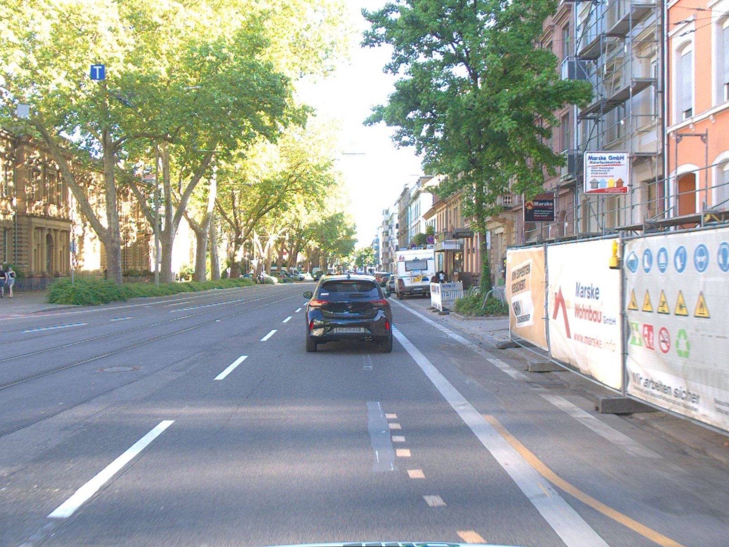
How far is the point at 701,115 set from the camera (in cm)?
1871

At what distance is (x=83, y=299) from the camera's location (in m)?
34.2

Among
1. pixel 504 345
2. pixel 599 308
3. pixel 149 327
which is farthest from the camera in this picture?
pixel 149 327

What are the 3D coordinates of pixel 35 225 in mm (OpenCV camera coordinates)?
(-23378, -3265, 52217)

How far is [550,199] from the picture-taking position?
93.4ft

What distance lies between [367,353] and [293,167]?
60811mm

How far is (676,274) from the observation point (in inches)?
293

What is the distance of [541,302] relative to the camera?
41.3 ft

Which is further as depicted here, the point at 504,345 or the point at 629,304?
the point at 504,345

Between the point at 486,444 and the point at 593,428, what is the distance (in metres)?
1.44

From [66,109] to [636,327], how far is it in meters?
32.7

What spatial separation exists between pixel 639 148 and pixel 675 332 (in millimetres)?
17029

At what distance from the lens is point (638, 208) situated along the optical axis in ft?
75.9

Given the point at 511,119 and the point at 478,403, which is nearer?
the point at 478,403

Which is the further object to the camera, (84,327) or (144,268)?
(144,268)

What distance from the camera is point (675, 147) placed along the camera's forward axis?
2049cm

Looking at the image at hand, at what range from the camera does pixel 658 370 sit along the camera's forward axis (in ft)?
25.9

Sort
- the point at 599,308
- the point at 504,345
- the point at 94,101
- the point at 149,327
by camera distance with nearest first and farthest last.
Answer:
the point at 599,308 → the point at 504,345 → the point at 149,327 → the point at 94,101

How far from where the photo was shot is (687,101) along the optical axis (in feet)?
66.0

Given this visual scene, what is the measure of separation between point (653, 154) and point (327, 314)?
39.5 ft

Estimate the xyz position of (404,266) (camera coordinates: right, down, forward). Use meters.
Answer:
(2.38, -0.37, 43.81)

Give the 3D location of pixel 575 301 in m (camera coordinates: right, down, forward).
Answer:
(3.03, 0.39, 10.57)

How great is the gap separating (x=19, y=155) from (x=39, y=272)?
819 cm
